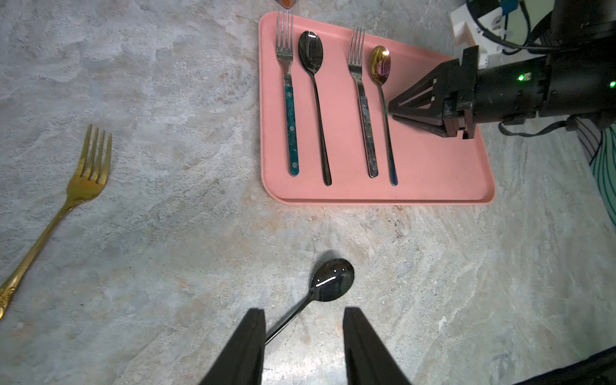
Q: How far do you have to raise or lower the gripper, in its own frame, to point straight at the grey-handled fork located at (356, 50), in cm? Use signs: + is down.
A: -12.6
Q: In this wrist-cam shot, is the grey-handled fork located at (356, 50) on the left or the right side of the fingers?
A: right
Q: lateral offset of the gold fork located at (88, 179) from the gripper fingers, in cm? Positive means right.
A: -20.7
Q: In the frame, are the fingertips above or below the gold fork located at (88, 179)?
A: below
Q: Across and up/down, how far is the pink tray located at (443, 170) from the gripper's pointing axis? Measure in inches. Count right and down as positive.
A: (8.8, 1.4)
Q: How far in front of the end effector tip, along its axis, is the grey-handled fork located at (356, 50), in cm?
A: 34.9
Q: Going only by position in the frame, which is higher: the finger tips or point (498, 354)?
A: the finger tips
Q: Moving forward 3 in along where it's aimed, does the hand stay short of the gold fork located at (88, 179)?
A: yes
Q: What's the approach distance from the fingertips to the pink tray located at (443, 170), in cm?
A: 26.1
